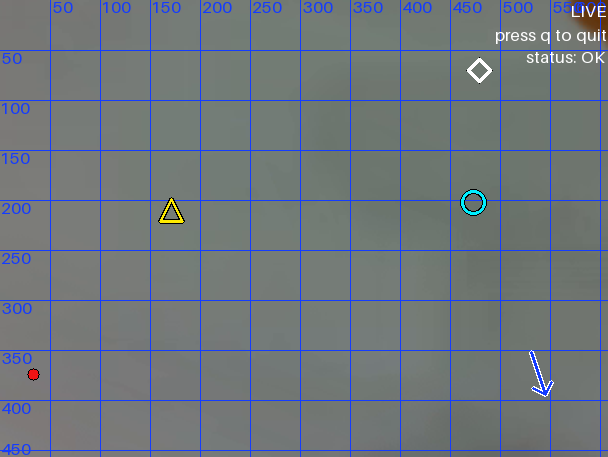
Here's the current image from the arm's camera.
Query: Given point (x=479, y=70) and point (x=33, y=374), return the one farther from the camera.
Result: point (x=479, y=70)
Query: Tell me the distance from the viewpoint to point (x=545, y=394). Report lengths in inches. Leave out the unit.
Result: 13.1
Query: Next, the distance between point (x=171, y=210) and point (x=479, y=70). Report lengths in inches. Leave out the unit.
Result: 4.5
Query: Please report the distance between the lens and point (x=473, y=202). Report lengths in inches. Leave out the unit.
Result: 14.5
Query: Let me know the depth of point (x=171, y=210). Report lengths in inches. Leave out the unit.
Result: 14.7
